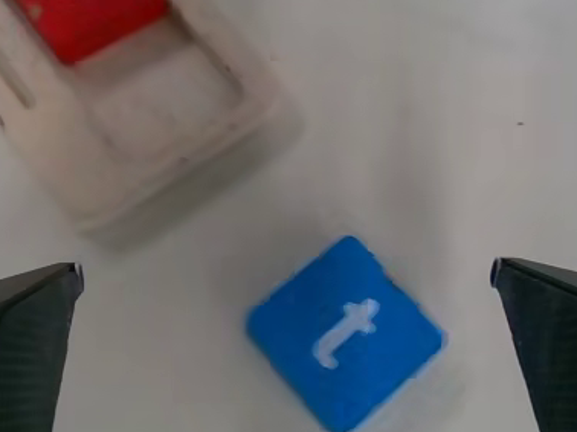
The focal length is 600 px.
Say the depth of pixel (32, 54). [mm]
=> 162
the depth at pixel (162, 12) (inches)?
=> 6.7
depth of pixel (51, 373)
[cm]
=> 8.8
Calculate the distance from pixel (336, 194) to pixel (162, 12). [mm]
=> 72
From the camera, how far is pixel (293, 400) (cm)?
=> 14.0
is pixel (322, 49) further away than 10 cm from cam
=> yep
